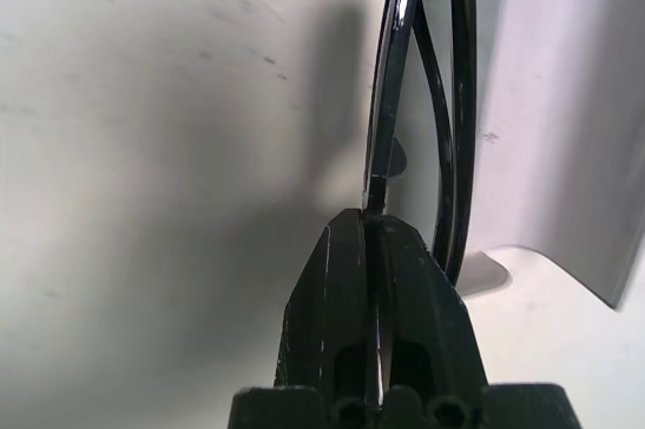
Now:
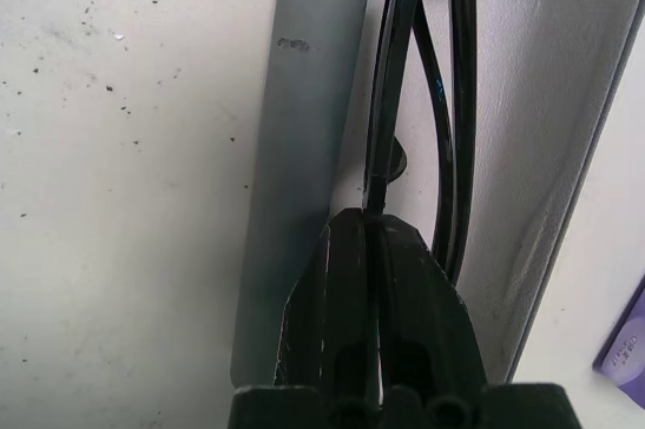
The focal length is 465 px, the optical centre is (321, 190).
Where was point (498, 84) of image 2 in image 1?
out of view
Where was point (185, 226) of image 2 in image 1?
[347, 178]
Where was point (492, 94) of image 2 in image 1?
[592, 7]
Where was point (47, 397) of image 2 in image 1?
[243, 350]
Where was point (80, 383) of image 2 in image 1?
[269, 332]
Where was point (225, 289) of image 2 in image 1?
hidden
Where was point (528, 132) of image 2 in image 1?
[642, 38]
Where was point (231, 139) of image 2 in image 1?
hidden
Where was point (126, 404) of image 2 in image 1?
hidden
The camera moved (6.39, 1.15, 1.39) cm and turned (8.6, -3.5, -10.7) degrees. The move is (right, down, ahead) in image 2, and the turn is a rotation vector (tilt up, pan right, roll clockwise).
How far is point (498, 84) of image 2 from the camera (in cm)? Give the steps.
Match in image 1: out of view, so can't triangulate
Estimated depth ≈ 16.2 cm
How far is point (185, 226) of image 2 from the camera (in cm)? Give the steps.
Match in image 1: (347, 178)
Lens distortion: small
With the camera's turn undone = (347, 178) rotated by (-8.6, 3.5, 10.7) degrees = (371, 256)
Shift in x = 371 - 185 = 186 px
Pixels from centre = 371 - 321 = 50 px
Depth = (focal length * move right - pixels from centre * move ahead) / shift = (465 * 6.39 - 50 * 1.39) / 186 = (2971.35 - 69.5) / 186 = 2901.85 / 186 = 15.6 cm
